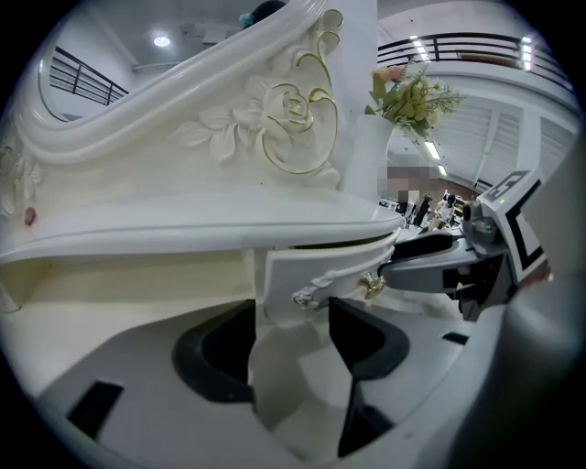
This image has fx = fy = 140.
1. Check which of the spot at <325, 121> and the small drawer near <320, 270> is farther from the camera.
It's the spot at <325, 121>.
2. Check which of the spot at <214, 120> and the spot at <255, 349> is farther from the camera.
It's the spot at <214, 120>.
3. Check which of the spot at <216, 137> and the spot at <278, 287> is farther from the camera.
It's the spot at <216, 137>.
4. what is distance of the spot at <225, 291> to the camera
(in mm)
About 125 millimetres from the camera.
